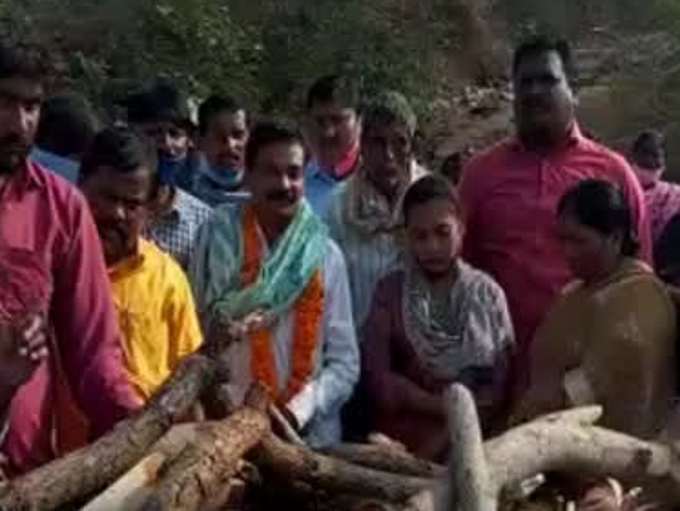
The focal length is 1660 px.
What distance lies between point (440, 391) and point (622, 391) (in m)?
1.02

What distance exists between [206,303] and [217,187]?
1690mm

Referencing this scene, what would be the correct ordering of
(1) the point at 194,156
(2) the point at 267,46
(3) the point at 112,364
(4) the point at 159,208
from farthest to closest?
(2) the point at 267,46, (1) the point at 194,156, (4) the point at 159,208, (3) the point at 112,364

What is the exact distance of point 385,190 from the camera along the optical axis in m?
5.75

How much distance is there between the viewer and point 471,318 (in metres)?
4.98

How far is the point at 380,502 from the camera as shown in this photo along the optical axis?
320 cm

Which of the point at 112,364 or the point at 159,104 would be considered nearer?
the point at 112,364

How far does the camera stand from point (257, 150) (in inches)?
205

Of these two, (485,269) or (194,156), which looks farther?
(194,156)

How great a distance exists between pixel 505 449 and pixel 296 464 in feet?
1.35

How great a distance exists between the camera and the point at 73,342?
3.95 meters

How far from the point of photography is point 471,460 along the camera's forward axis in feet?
9.30

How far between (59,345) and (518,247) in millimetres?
1756

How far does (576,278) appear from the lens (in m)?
4.76

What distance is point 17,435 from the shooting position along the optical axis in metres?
3.78

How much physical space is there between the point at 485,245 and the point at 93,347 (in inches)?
67.6

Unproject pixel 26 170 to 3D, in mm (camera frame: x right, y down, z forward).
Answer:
(-744, -201, 3910)

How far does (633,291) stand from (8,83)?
5.41ft

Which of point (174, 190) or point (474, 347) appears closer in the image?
point (474, 347)

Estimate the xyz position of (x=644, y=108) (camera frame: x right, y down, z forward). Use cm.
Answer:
(416, -201, 2298)

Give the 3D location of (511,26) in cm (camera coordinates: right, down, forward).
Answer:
(252, -337, 2456)

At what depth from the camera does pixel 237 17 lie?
60.8 ft

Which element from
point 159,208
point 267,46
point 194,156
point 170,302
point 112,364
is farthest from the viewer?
point 267,46
